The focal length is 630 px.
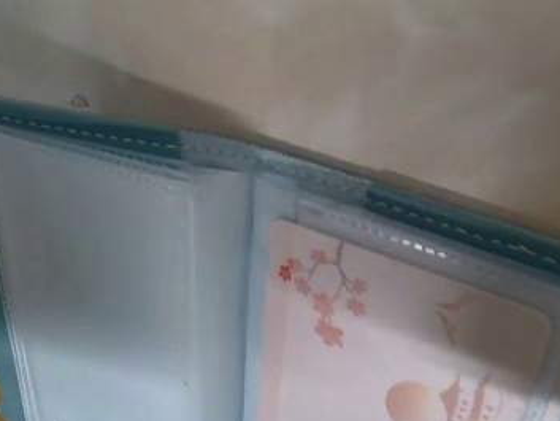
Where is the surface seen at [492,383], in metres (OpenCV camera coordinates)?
(0.037, 0.030, 0.105)

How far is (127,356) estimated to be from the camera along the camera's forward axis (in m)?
0.15

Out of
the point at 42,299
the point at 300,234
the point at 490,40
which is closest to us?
the point at 490,40

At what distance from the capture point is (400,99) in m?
0.11

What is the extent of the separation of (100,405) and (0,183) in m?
0.06

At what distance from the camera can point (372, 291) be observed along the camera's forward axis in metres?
0.11

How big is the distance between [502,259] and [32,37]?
0.392ft

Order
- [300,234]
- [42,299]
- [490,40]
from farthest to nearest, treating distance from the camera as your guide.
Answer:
[42,299]
[300,234]
[490,40]

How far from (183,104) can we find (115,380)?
67 mm

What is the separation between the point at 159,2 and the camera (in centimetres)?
13.1

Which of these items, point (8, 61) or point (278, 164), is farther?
point (8, 61)

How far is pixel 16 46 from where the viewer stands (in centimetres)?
16.0

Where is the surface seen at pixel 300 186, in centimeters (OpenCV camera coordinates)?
(0.4, -0.4, 11.7)

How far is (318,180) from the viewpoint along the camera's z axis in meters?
0.12

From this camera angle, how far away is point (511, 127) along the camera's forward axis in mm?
98

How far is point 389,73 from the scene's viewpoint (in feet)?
0.35

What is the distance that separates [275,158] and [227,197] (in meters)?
0.01

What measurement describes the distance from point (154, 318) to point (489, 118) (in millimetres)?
81

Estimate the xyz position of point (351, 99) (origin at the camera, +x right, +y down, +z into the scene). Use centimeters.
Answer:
(1.3, -2.0, 11.3)

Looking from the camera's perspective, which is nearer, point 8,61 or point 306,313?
point 306,313

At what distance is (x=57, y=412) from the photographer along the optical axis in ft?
0.54

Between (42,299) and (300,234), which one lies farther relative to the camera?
(42,299)

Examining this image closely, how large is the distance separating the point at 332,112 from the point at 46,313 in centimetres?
8.6
